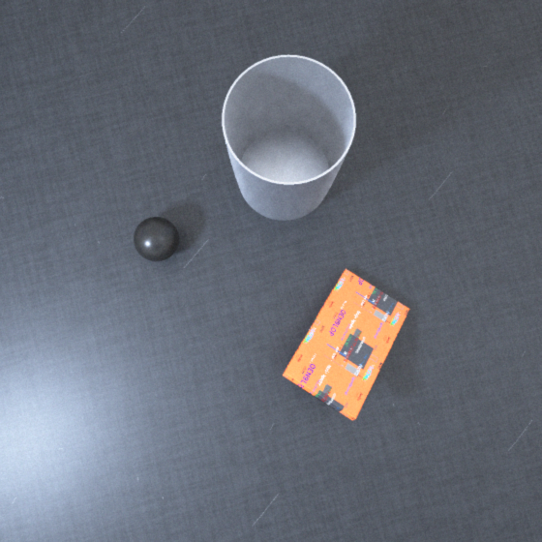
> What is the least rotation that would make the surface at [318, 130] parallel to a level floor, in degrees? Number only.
88
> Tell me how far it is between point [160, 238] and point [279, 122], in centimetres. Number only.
16.2
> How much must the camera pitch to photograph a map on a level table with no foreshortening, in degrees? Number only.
6
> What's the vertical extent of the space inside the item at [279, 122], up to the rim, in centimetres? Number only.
14.4
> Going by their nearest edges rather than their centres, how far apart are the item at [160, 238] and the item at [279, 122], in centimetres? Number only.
7.1
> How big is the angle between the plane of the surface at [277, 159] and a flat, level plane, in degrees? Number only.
0
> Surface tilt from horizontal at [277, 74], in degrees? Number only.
90
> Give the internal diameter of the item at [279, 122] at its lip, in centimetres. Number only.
9.5
